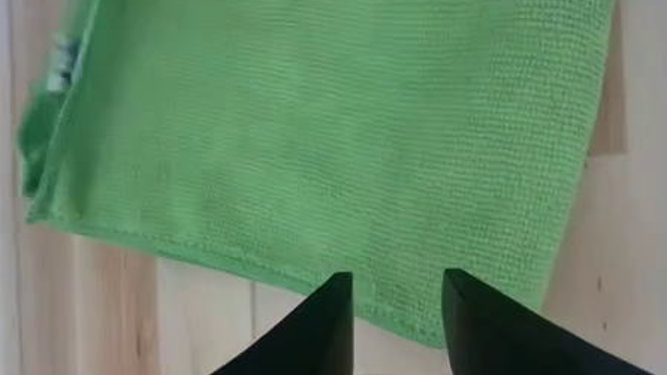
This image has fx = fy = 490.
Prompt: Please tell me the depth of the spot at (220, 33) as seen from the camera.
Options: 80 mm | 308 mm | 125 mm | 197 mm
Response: 197 mm

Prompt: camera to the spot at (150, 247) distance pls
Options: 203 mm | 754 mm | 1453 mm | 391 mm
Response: 203 mm

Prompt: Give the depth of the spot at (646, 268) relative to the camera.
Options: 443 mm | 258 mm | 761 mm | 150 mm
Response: 150 mm

